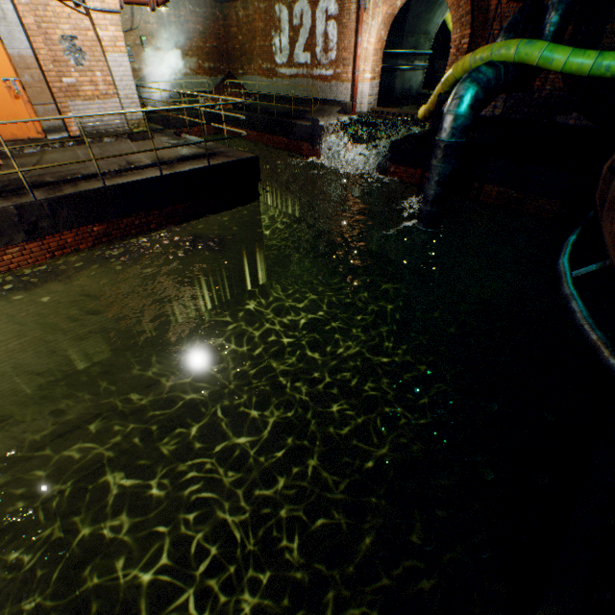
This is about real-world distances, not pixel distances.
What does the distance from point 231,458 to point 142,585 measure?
258cm

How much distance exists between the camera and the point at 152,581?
5656 millimetres

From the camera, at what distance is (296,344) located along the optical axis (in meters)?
10.2

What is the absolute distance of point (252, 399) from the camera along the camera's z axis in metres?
8.54

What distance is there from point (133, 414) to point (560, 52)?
12493 millimetres

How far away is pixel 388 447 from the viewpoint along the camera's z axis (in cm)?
758

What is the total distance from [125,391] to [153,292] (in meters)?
2.75

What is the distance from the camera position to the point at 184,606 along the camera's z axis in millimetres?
5414

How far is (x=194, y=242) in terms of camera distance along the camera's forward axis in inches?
342

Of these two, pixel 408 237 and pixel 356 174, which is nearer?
pixel 408 237

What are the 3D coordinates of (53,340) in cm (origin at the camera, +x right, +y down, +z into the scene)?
(-609, 79, 736)

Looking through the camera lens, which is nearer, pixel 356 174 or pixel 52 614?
pixel 52 614

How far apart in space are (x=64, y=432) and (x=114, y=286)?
12.1ft

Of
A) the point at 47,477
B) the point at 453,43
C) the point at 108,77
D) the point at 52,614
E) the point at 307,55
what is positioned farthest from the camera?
the point at 307,55

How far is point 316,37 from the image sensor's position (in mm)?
13398

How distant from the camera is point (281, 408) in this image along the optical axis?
829cm

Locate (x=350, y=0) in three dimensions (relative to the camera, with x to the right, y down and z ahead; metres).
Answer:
(1.63, -11.71, 11.73)

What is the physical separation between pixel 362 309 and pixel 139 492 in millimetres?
8503

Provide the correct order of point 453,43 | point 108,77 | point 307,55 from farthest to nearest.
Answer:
point 307,55
point 453,43
point 108,77

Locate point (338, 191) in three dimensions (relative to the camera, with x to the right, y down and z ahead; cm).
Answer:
(136, -503, 1337)

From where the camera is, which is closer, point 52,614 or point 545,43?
point 52,614

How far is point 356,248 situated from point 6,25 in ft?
37.8

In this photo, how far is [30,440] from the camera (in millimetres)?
7164
